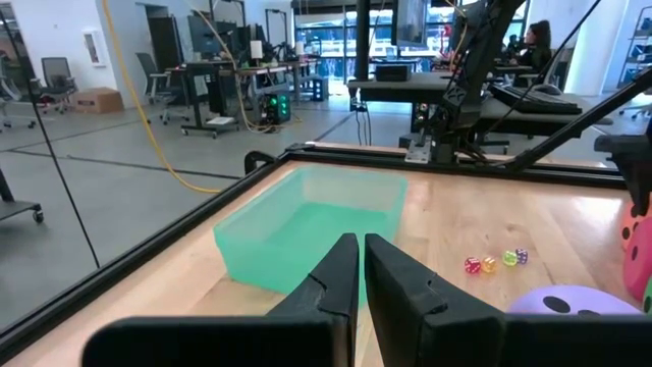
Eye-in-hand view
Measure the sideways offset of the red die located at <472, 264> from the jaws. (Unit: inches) right by 6.5
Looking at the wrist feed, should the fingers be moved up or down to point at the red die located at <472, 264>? down
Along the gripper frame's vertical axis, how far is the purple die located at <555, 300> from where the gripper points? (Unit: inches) down by 4.1
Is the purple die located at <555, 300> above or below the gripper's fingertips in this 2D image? below
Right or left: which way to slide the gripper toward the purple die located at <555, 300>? right
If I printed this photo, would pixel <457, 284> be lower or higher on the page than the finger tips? lower
